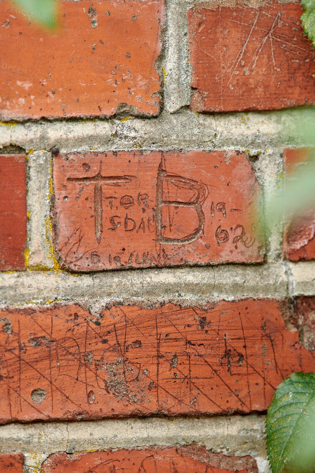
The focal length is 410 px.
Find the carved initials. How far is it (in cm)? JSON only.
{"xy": [178, 203], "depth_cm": 21.8}
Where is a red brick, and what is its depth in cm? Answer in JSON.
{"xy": [143, 209], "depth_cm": 21.7}
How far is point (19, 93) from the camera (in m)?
0.218
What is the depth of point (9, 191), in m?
0.219
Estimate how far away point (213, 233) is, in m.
0.218
